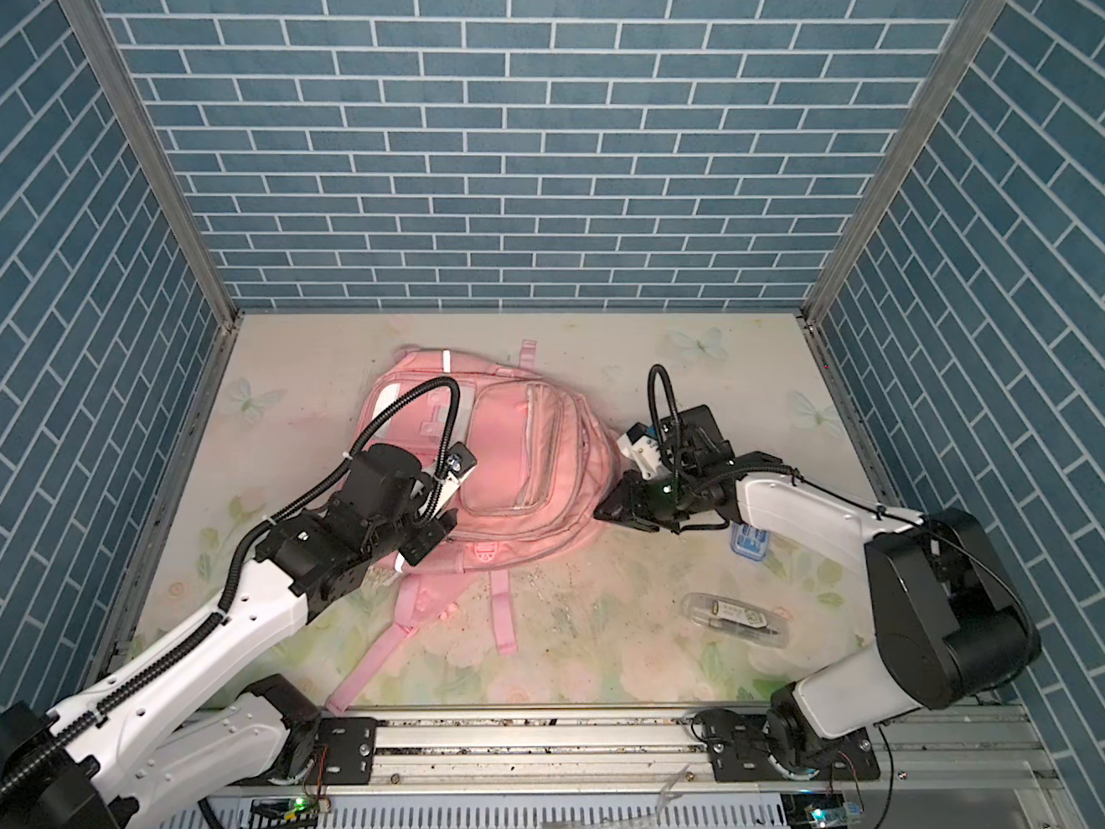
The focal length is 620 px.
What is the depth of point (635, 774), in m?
0.748
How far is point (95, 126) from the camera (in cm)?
88.0
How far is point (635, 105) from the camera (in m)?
0.942
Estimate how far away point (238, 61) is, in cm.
89.1
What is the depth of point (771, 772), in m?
0.736
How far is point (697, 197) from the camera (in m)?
1.073
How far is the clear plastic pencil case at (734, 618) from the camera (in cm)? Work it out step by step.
True size ~ 14.6 cm
Opposite edges: (680, 603), (788, 632)
Size in pixels = sqrt((788 - 680)**2 + (632 - 603)**2) = 112 px
Distance = focal length * true size / size in pixels = 620 * 14.6 / 112 = 80.8 cm
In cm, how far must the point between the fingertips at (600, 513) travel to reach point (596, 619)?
14.5
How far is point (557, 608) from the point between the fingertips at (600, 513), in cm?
14.6
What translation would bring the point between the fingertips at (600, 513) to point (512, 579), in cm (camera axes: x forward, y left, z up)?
-0.6, 12.8, -9.4
